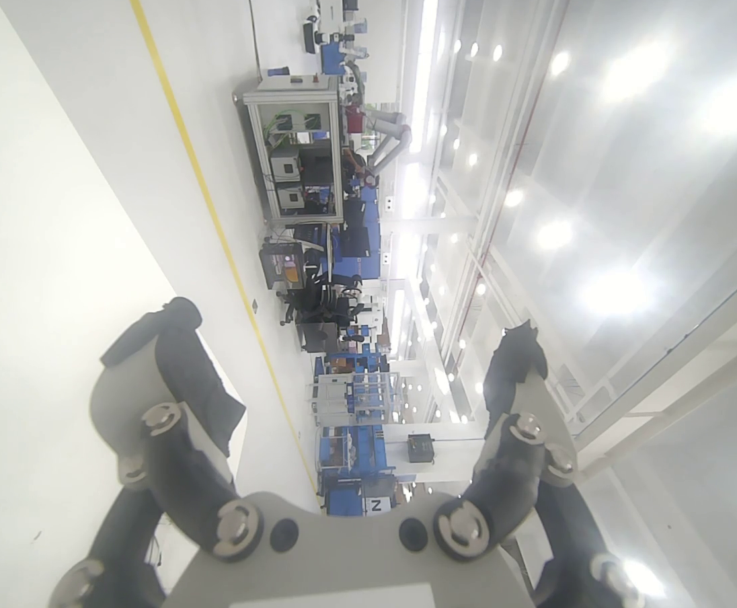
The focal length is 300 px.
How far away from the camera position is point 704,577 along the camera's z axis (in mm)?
3127

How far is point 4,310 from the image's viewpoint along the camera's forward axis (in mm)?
275

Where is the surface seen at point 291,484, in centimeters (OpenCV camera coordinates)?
(-104.2, 243.3, 383.5)

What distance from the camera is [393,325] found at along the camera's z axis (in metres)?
6.582

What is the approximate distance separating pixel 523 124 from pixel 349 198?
301.0 centimetres

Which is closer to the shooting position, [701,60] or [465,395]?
[701,60]

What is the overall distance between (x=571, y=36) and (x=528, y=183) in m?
1.599

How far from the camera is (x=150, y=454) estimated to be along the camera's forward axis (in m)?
0.065

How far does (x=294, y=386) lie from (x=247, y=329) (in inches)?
77.95

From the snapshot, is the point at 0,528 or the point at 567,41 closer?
the point at 0,528

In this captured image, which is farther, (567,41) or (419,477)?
(419,477)

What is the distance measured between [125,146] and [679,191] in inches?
165.03

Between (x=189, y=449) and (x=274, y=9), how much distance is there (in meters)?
4.532

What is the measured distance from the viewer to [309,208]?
3.462 metres

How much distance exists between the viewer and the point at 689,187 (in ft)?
9.216

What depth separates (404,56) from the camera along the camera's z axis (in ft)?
17.124

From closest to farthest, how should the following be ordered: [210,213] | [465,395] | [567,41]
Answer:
[210,213]
[567,41]
[465,395]

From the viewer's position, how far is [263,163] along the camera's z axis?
2.842 m

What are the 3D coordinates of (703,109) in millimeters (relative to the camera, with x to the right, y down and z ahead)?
(2714, -1565, 2656)

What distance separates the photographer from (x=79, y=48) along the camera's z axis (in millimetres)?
1161

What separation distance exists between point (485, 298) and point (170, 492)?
648.4cm

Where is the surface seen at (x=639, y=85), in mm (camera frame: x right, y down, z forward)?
(2581, -2072, 3114)

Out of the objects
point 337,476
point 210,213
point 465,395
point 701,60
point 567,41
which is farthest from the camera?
point 465,395
